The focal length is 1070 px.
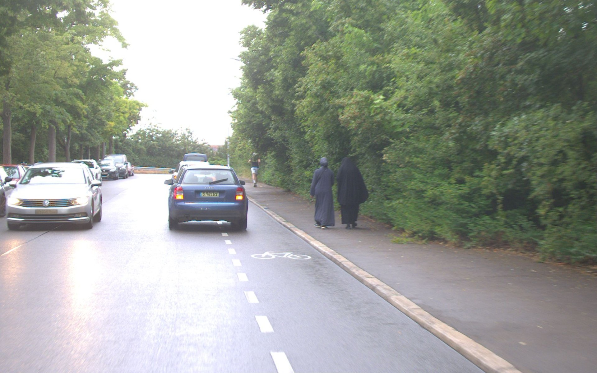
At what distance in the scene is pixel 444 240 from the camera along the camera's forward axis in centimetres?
1967

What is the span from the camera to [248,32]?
39545 mm

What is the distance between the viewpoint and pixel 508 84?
68.3ft

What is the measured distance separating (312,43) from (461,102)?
32.7ft

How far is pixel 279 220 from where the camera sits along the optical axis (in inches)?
1061

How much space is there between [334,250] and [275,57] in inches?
822

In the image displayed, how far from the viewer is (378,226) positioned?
23420 mm

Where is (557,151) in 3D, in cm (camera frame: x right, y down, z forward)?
(352, -42, 1433)

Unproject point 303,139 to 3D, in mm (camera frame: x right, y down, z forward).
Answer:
(248, -1478, 36803)

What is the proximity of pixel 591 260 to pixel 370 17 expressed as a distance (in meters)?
10.7

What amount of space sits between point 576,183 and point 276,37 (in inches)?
835

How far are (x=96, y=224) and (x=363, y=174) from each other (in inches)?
240

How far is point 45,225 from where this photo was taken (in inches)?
936

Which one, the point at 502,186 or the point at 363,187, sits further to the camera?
the point at 363,187

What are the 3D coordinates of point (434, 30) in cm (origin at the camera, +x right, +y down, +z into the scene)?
(315, -344, 2423)

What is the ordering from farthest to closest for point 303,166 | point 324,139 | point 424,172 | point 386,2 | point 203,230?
point 303,166, point 324,139, point 386,2, point 203,230, point 424,172

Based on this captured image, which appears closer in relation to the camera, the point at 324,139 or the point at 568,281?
the point at 568,281

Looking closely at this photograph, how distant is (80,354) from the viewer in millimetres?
8566

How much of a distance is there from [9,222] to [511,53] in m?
12.8

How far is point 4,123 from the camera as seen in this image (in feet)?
172

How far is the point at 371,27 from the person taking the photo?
25161 mm

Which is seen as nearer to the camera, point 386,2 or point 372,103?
point 372,103

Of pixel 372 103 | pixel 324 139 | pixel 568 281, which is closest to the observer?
pixel 568 281
